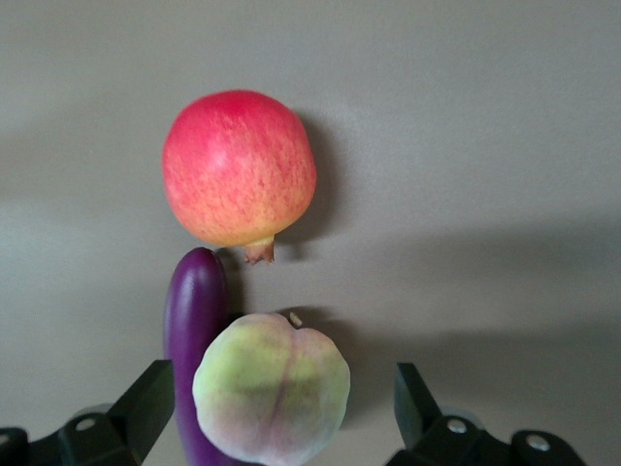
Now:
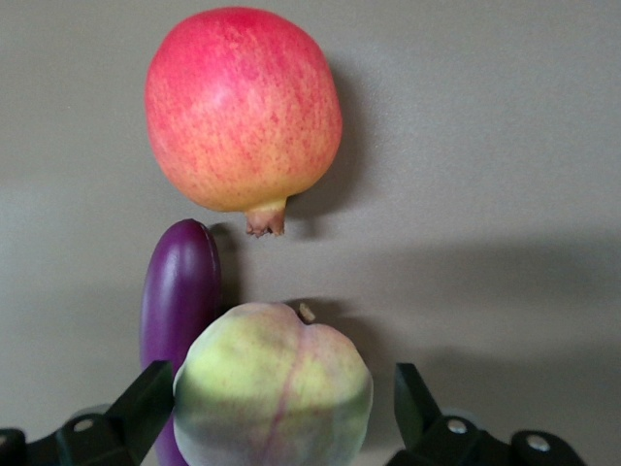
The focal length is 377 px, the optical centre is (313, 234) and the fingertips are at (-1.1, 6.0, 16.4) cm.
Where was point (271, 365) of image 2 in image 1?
[272, 361]
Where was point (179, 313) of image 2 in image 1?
[196, 323]
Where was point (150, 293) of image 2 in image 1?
[172, 310]
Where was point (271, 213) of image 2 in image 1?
[262, 246]
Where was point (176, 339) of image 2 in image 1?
[195, 344]
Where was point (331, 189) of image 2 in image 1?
[311, 221]
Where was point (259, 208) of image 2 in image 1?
[253, 243]
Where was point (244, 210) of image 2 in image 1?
[241, 245]
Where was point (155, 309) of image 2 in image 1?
[177, 322]
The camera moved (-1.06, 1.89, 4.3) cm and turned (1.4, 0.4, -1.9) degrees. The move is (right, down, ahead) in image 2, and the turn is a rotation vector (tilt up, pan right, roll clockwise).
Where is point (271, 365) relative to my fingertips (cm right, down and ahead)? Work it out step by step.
Same point in image 1: (272, 361)
Lens distortion: small
With the camera's turn undone = (272, 361) rotated by (-1.4, -0.4, 1.9) degrees = (265, 370)
Disparity in x = 265 − 271 = -6 px, too small to triangulate
Depth by eye ≈ 13.2 cm
Right of the camera = (x − centre x) × depth ÷ focal length = (271 − 313) × 13.2 ÷ 377 = -1.5 cm
Down from the camera = (y − centre y) × depth ÷ focal length = (365 − 234) × 13.2 ÷ 377 = 4.6 cm
Offset = (right, down, depth) − fingertips = (-1.5, 4.6, 13.2) − (-1.1, 6.0, 16.4) = (-0.4, -1.4, -3.2) cm
Between the fingers? maybe
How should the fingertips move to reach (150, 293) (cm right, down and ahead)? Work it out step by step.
Same point in image 1: (172, 310)
Lens distortion: small
With the camera's turn undone = (172, 310) rotated by (-1.4, -0.4, 1.9) degrees = (166, 315)
Disparity in y = 315 − 293 = 22 px
Pixels from centre = 315 − 234 = 81 px
Depth = (focal length × move down − pixels from centre × move ahead) ÷ disparity = (377 × 1.89 − 81 × 4.3) ÷ 22 = (712.53 − 348.3) ÷ 22 = 364.23 ÷ 22 = 16.6 cm
Right of the camera = (x − centre x) × depth ÷ focal length = (150 − 313) × 16.6 ÷ 377 = -7.2 cm
Down from the camera = (y − centre y) × depth ÷ focal length = (293 − 234) × 16.6 ÷ 377 = 2.6 cm
Offset = (right, down, depth) − fingertips = (-7.2, 2.6, 16.6) − (-1.1, 6.0, 16.4) = (-6.1, -3.4, 0.2) cm
Between the fingers? no
